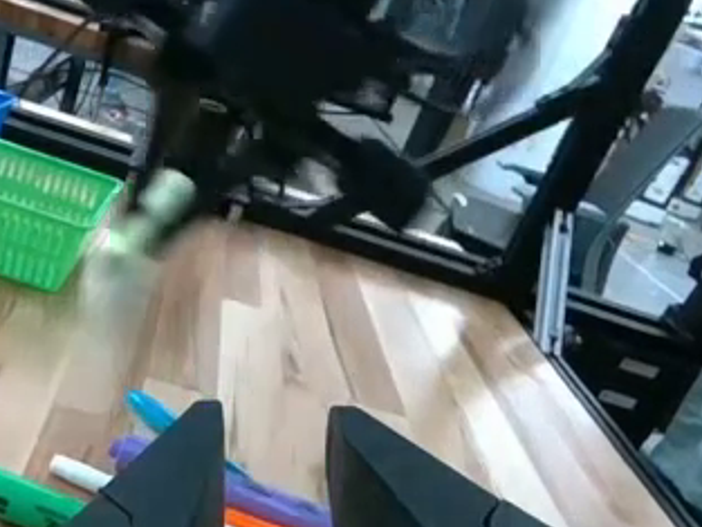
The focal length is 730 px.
(1) Depth estimate for the spot at (106, 5), please. Measure in centimeters.
Solution: 30.2 cm
(2) Depth estimate for the spot at (243, 153), please. Measure in centimeters.
Solution: 31.0 cm
(3) Depth estimate for the spot at (447, 265), please. Measure in centimeters.
Solution: 82.0 cm
(4) Depth estimate for the spot at (176, 167), please. Measure in centimeters.
Solution: 31.5 cm
(5) Depth estimate for the spot at (220, 395), please. Measure in centimeters.
Solution: 43.7 cm
(6) Depth estimate for the spot at (335, 337), please. Measure in centimeters.
Solution: 58.0 cm
